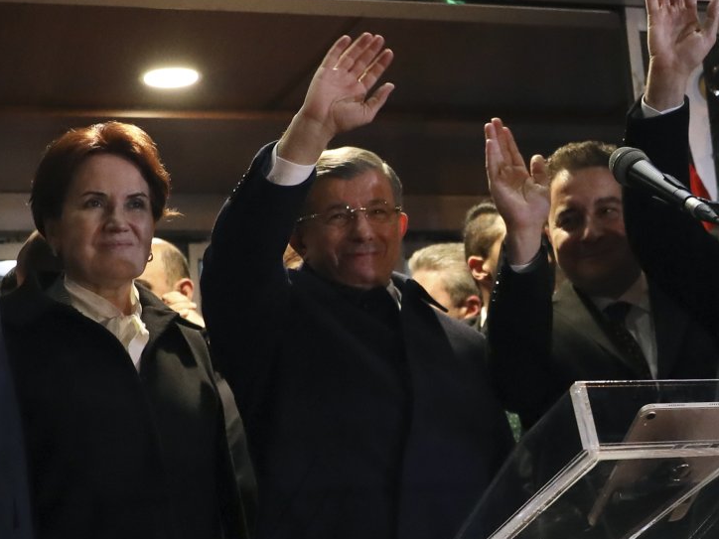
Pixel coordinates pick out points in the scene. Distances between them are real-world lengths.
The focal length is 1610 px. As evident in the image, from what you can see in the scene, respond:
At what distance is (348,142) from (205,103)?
60 centimetres

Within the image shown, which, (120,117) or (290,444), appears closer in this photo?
(290,444)

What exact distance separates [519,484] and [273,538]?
1033 mm

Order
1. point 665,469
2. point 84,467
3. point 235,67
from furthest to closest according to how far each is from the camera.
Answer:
point 235,67
point 84,467
point 665,469

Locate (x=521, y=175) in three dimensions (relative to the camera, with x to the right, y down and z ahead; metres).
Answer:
(0.28, -0.16, 2.79)

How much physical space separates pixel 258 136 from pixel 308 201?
309 centimetres

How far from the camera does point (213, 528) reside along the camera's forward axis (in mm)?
2835

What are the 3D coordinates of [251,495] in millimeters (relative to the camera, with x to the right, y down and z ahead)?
(-194, 412, 2955)

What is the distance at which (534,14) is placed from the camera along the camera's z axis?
4.63 meters

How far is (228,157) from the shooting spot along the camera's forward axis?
247 inches

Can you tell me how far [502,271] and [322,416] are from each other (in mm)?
398

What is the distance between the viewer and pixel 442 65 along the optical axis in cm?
548

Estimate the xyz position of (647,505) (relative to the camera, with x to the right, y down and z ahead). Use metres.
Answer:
(0.32, 0.26, 1.75)

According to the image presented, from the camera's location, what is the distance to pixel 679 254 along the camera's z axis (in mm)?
2720

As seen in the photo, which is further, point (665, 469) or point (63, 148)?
point (63, 148)

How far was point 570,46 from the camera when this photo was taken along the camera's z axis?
17.0ft

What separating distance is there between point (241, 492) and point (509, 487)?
125cm

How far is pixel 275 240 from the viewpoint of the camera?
269cm

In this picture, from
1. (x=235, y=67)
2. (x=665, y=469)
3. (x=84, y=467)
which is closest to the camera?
(x=665, y=469)

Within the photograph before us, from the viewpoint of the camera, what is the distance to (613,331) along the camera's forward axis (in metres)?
2.93

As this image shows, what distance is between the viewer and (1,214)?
6.35 metres

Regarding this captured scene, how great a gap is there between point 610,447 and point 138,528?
1316mm

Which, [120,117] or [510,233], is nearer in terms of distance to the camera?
[510,233]
